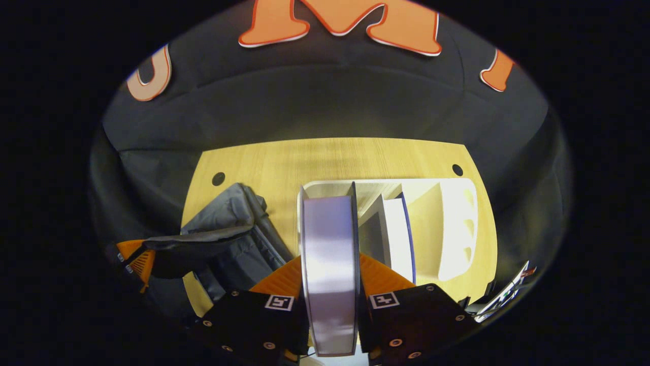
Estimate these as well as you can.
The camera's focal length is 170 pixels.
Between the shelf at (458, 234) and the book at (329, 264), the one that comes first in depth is the book.
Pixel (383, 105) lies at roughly 352 millimetres from the camera.
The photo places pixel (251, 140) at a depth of 491 millimetres.
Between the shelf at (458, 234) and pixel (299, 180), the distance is 434 millimetres.
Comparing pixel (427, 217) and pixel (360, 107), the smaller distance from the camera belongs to pixel (427, 217).
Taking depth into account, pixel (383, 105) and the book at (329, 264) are 415 millimetres apart.
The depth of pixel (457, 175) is 452 millimetres.
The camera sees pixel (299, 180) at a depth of 464 millimetres.
